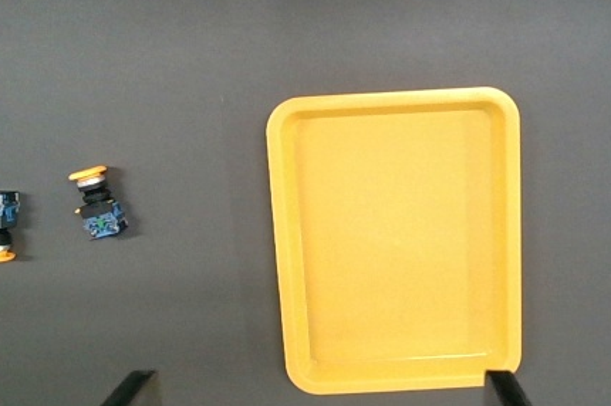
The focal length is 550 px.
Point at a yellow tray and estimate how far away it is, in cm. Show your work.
Pixel: (395, 186)
Opposite edges: (391, 92), (406, 390)
Apparent size = sqrt((406 - 391)**2 + (390 - 92)**2) = 298 px
Physical size ~ 33.4 cm
Distance from the camera = focal length * physical size / apparent size = 550 * 33.4 / 298 = 61.6 cm
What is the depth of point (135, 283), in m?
0.64
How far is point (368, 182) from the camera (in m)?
0.61
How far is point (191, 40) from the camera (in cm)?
59.4
